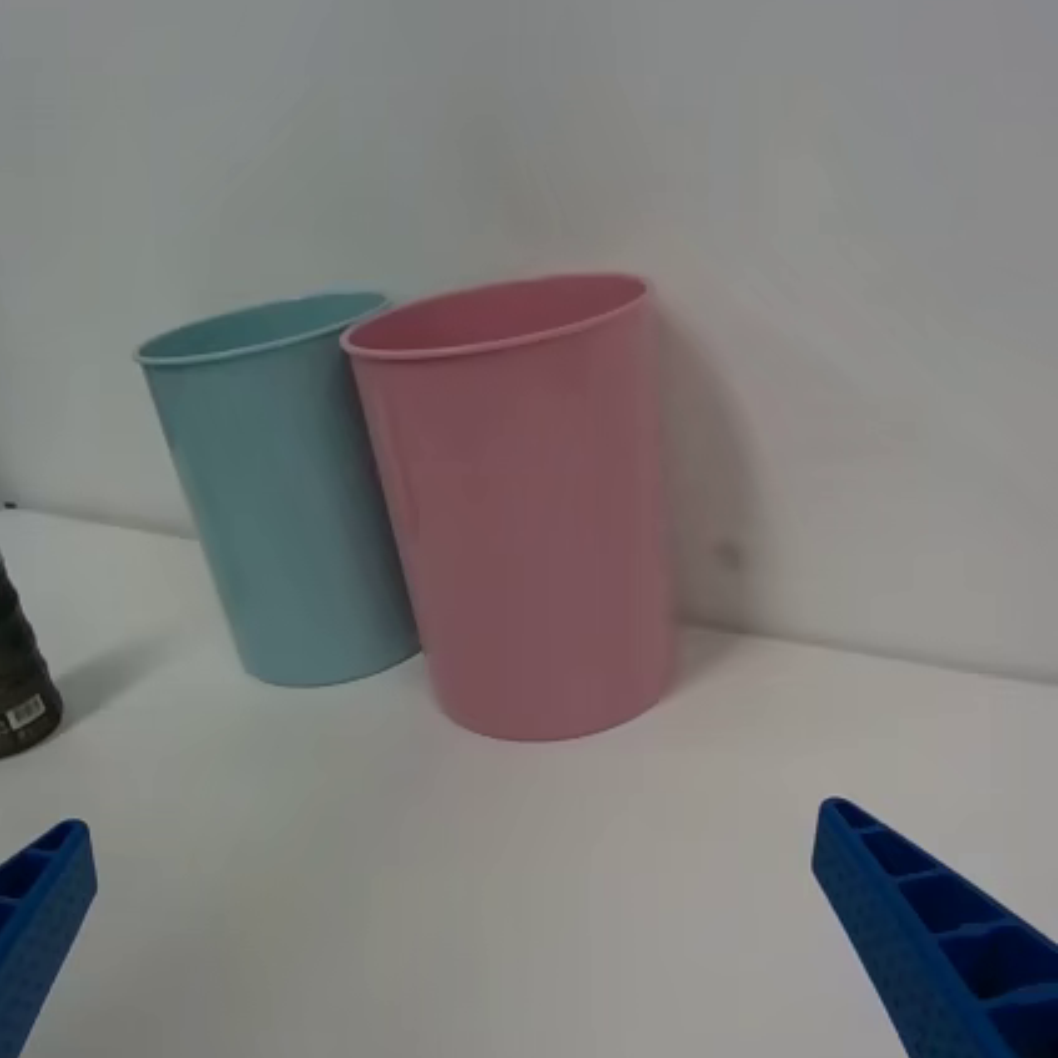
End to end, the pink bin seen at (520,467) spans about 26.4 centimetres.
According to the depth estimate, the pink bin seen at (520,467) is 46.1 centimetres from the camera.
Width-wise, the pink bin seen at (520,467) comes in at 14.2 centimetres.
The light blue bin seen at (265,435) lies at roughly 55.2 centimetres from the camera.
